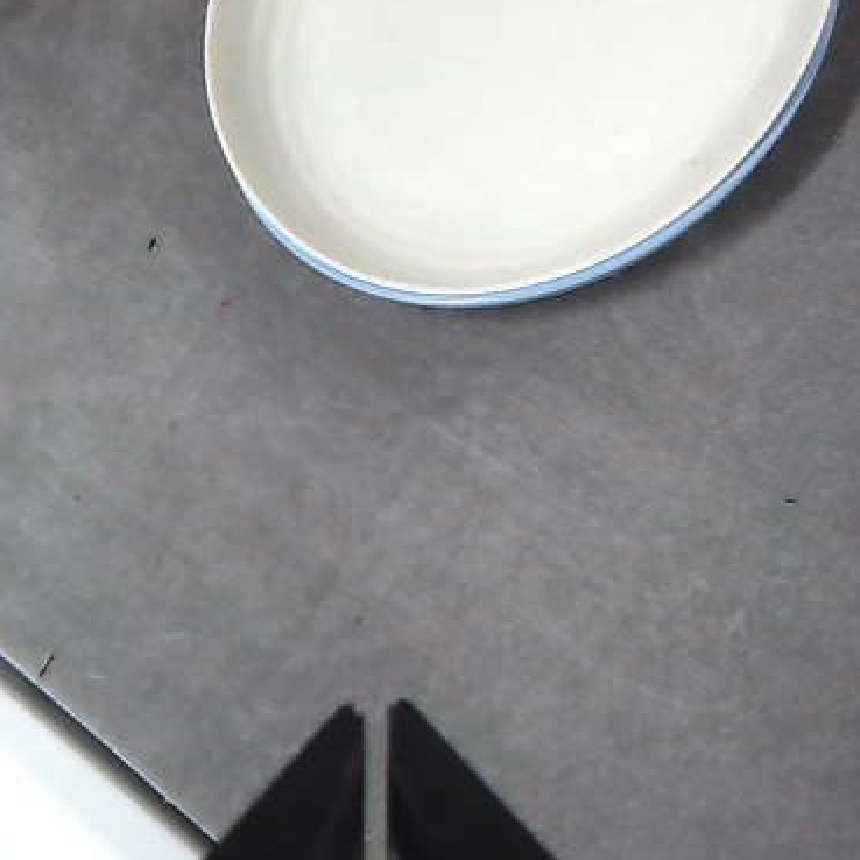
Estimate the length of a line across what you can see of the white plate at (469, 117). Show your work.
Real size ~ 18.9 cm
Edge pixels: (213, 117), (788, 117)
Size in the image = 788 - 213 = 575 px
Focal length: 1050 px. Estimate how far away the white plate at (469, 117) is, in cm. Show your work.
Distance from the camera = focal length * real size / size in the image = 1050 * 18.9 / 575 = 34.5 cm
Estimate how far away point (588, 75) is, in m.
0.341
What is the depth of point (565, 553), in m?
0.310
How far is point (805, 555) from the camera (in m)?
0.287
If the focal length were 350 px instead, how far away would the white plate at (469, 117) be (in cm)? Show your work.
Distance from the camera = focal length * real size / size in the image = 350 * 18.9 / 575 = 11.5 cm
